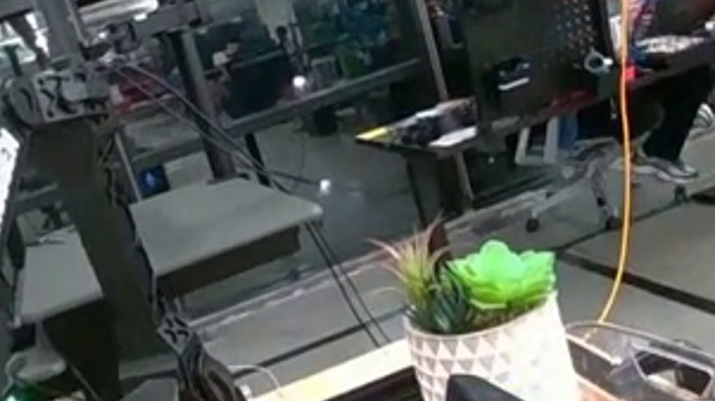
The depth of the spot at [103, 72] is 60.4 cm.
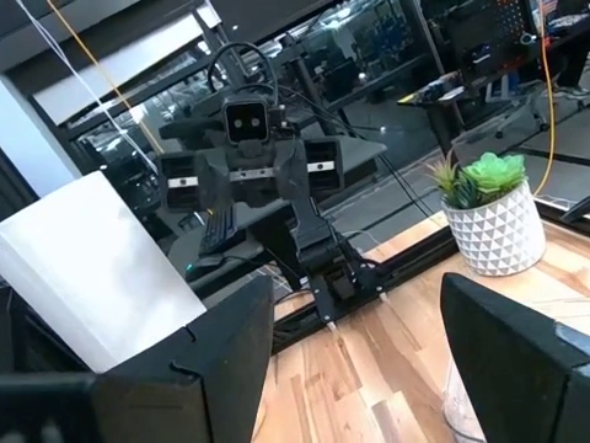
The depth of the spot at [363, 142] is 132.6 cm.
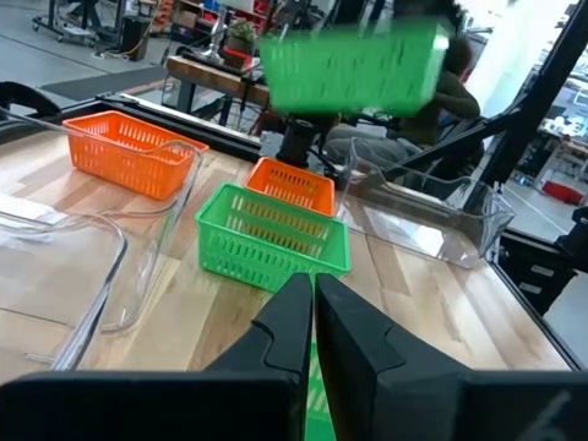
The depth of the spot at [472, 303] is 53.8 cm.
